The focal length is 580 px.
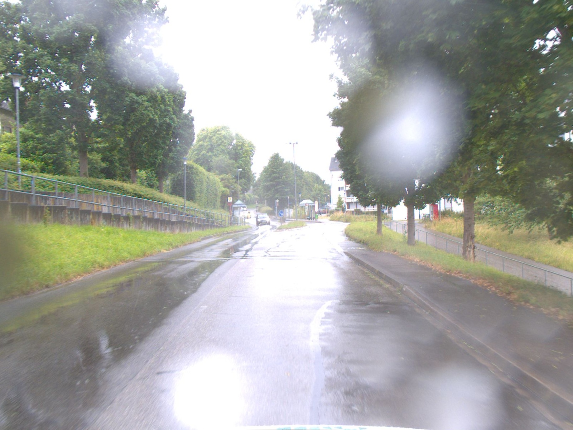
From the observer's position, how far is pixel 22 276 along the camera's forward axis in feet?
37.8

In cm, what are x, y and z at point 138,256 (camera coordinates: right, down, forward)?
(-485, 129, 1895)

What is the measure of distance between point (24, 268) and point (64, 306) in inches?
53.7

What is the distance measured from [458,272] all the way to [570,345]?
629 centimetres

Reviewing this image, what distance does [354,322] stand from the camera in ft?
26.3

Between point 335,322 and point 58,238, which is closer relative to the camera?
point 335,322

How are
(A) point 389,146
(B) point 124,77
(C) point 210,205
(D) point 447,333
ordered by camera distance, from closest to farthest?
(D) point 447,333 < (A) point 389,146 < (B) point 124,77 < (C) point 210,205

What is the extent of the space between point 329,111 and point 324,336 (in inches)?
799

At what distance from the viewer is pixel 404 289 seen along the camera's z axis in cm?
1094

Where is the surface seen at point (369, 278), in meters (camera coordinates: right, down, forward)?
(1.85, 1.34, 12.83)

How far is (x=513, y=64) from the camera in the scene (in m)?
8.40

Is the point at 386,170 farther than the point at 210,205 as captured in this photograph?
No

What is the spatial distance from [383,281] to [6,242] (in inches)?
343

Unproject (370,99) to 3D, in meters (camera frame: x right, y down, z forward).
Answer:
(3.46, -4.56, 23.81)

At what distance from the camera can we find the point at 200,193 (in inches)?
2197

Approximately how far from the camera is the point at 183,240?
27.8 meters

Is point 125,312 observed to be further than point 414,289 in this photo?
No

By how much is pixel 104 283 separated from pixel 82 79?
1647 cm

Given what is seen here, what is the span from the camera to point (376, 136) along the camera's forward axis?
78.6ft

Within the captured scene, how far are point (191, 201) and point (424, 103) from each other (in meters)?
40.1

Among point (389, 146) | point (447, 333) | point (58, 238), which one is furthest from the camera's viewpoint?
point (389, 146)

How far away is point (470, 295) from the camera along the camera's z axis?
31.6ft

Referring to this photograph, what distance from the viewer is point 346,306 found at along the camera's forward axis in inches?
357
